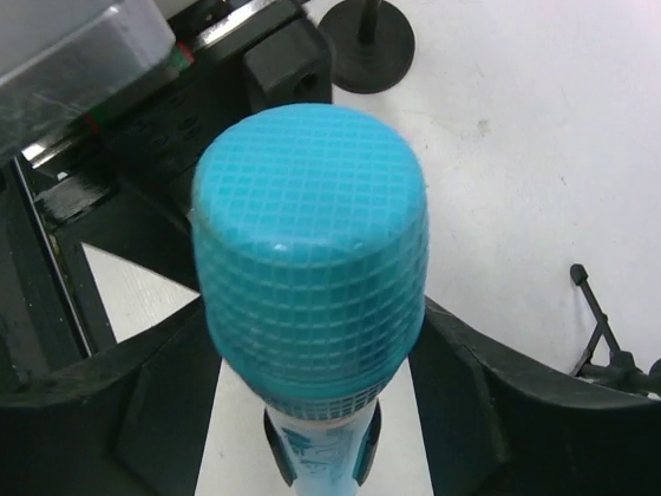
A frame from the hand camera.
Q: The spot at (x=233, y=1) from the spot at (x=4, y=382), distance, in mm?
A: It's about 488 mm.
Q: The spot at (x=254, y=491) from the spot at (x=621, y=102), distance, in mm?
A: It's about 565 mm.
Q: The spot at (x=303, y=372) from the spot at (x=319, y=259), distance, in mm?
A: It's about 27 mm.
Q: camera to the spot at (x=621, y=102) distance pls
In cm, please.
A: I'd estimate 51.3 cm.
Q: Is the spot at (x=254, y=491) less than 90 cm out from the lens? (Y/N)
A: Y
